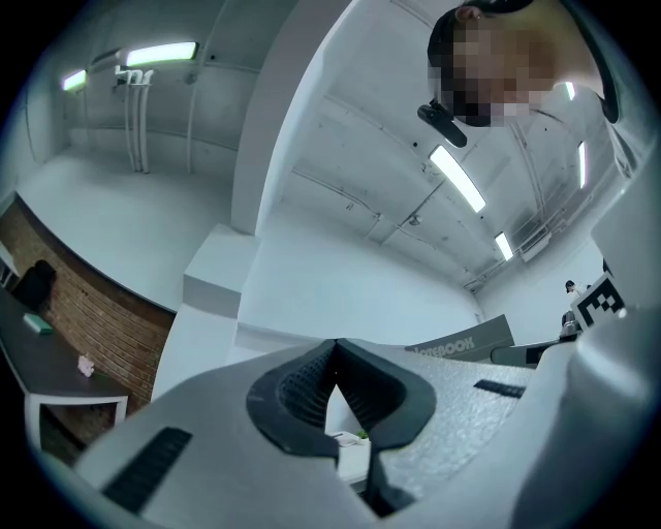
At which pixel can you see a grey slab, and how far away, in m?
(461,346), 0.186 m

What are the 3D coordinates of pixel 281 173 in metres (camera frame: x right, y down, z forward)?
(-0.485, -0.851, 1.334)

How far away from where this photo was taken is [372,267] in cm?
210.0

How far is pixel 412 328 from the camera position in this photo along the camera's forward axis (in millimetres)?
1744

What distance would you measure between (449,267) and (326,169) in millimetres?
3245

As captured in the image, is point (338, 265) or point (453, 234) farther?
point (453, 234)

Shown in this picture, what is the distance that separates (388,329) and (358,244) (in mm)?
1238

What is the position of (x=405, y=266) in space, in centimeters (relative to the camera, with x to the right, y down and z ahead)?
(128.6, 7.3, 259.1)

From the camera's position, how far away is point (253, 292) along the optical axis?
114.5 cm

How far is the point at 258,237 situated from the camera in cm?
126.1

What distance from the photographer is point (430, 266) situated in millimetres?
3026

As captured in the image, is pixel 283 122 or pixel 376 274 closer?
pixel 283 122

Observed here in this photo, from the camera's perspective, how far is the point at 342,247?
2.046m

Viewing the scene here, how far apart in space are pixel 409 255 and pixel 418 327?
1453mm

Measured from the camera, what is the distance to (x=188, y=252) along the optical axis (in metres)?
1.057

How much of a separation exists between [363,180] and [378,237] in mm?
943

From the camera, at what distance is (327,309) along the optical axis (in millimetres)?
1382

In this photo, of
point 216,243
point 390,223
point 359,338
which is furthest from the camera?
point 390,223
